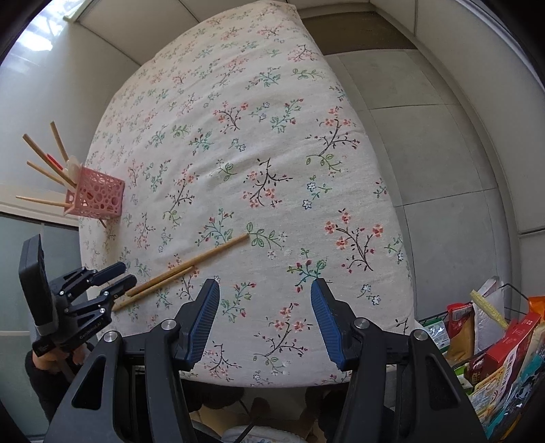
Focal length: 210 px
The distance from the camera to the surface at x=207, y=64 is 29 cm.
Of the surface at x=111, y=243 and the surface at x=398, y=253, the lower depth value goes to the surface at x=398, y=253.
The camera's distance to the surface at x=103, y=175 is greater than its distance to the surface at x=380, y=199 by 10 cm.
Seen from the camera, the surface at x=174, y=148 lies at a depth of 28 cm.
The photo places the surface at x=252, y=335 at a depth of 20 cm.
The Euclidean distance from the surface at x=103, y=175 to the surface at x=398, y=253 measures 43 cm.
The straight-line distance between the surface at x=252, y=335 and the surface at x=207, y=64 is 44 cm.
